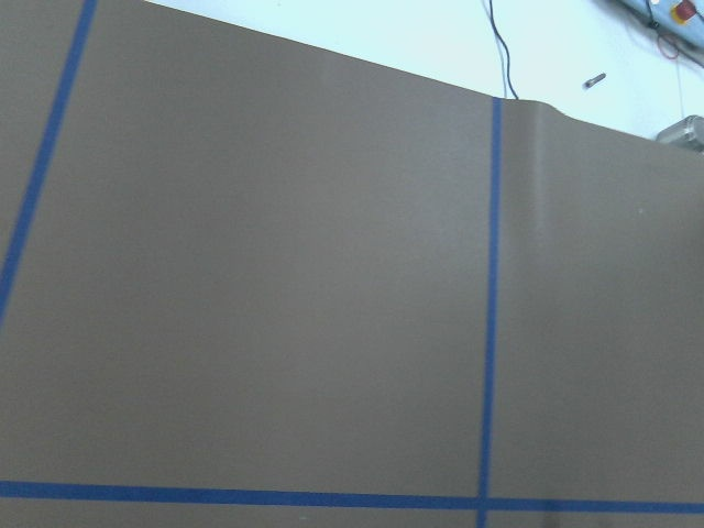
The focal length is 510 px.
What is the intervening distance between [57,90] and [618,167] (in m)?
0.567

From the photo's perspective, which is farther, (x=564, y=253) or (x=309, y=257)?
(x=564, y=253)

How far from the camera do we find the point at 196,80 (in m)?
0.445

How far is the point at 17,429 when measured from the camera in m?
0.349

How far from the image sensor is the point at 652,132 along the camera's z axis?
766mm

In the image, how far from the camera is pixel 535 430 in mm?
475

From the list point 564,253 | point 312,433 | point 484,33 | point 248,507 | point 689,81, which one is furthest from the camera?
point 689,81

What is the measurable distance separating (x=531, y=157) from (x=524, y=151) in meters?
0.011

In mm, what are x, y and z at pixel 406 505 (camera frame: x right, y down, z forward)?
(44, 197, 422)

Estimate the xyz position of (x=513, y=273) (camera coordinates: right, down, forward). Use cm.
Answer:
(15.9, 0.6, 50.6)

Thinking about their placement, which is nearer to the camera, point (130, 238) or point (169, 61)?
point (130, 238)

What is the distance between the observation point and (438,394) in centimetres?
45.2

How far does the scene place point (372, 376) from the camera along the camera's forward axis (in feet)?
1.433

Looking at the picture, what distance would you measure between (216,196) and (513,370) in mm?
313

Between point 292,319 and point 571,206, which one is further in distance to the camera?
point 571,206

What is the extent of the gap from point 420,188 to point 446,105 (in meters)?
0.100

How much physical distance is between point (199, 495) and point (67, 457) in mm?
95

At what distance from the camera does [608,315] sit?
532 mm

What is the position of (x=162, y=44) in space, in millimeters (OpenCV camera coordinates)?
(-165, -193, 443)

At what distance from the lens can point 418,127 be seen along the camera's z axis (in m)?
0.508

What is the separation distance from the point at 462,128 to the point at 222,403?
1.154ft

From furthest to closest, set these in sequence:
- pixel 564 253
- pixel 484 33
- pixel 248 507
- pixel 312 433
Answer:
pixel 484 33 → pixel 564 253 → pixel 312 433 → pixel 248 507

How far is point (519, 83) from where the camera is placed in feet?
2.305
